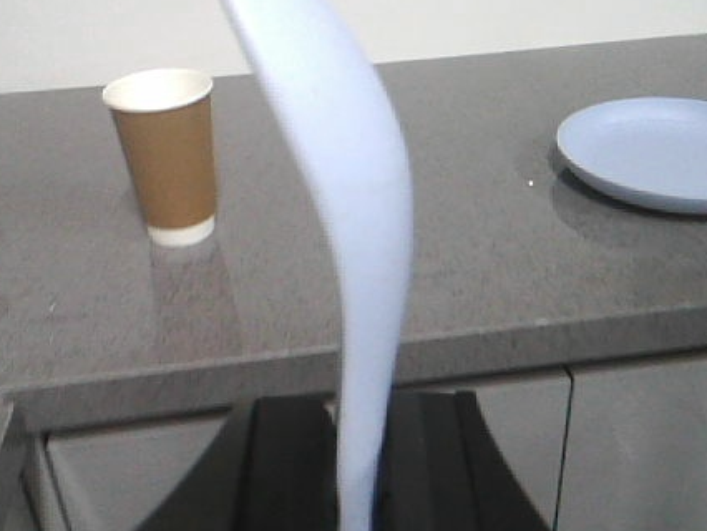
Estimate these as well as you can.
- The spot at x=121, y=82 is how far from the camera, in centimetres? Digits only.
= 68.7
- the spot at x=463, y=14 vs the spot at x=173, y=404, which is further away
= spot at x=463, y=14
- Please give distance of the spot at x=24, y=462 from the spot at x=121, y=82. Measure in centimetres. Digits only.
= 31.2
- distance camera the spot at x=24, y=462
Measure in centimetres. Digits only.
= 60.4
